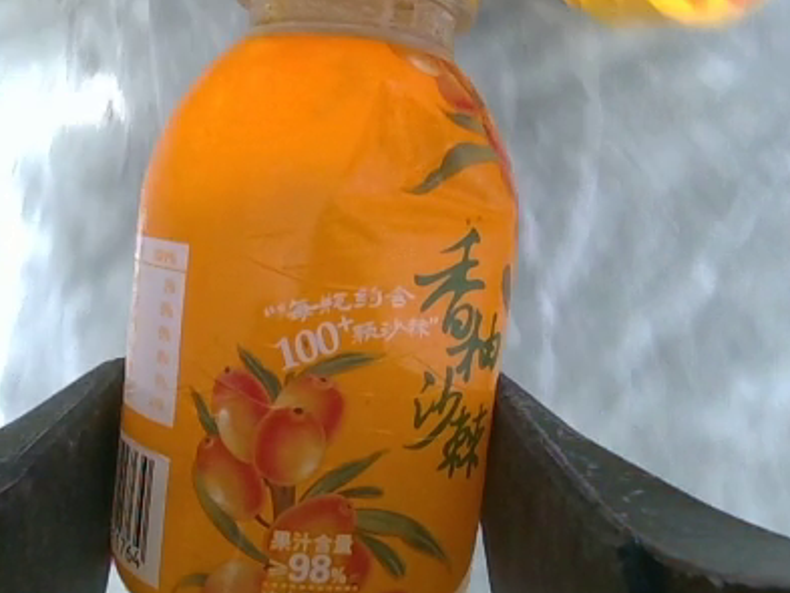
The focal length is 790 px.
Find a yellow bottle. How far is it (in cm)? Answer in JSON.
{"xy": [326, 250], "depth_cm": 10.5}
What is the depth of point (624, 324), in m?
0.230
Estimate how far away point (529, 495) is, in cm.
10.5
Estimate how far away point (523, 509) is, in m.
0.107
